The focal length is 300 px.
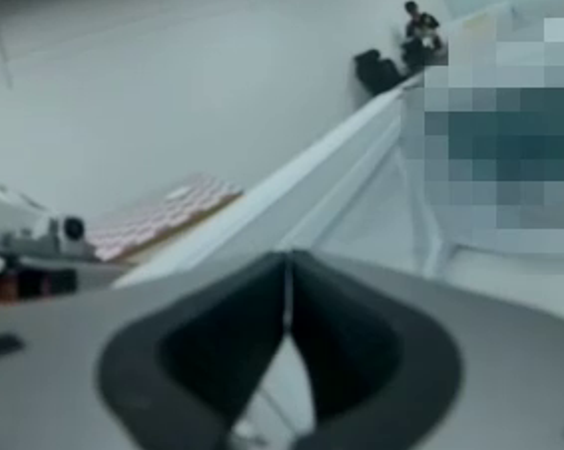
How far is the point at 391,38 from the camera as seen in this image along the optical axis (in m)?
3.71

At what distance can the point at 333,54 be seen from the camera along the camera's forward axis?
3362 millimetres

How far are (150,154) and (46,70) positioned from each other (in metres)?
1.32

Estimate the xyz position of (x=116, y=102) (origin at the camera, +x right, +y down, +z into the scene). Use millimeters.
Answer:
(-1624, -1072, 2514)

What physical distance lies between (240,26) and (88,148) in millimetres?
2080

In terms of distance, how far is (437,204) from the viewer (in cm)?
38.8

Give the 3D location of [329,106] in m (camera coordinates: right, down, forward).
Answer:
(0.604, -1.434, 3.482)

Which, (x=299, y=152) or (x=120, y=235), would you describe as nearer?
(x=120, y=235)

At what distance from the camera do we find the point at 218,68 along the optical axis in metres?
2.83

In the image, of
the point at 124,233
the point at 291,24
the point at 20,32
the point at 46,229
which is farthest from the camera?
the point at 291,24

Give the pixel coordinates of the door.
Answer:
(319,164)

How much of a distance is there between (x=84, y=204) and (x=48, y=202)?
0.34 metres

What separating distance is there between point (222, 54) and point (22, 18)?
214.5 cm

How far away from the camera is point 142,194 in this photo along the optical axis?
281.7 cm

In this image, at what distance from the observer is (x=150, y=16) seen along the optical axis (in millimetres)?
2416

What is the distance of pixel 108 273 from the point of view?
163 mm

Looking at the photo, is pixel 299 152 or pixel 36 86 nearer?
pixel 36 86

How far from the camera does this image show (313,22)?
3.16 metres
